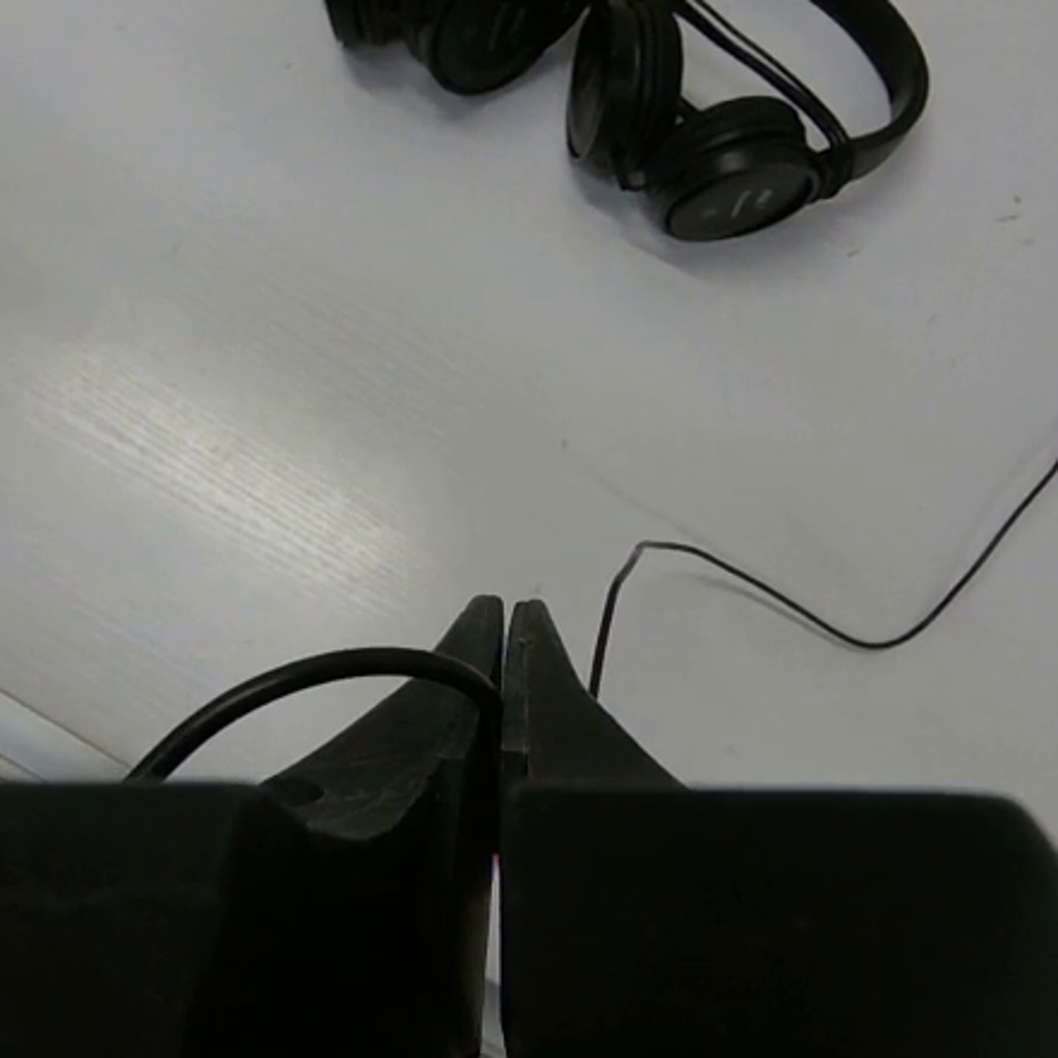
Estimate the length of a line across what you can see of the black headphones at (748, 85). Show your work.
True span ≈ 15.9 cm
Endpoints: (572, 85), (927, 85)
Span in the image = 927 − 572 = 355 px
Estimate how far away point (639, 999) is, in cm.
2.9
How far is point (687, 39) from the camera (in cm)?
43.9
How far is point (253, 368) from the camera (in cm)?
38.9
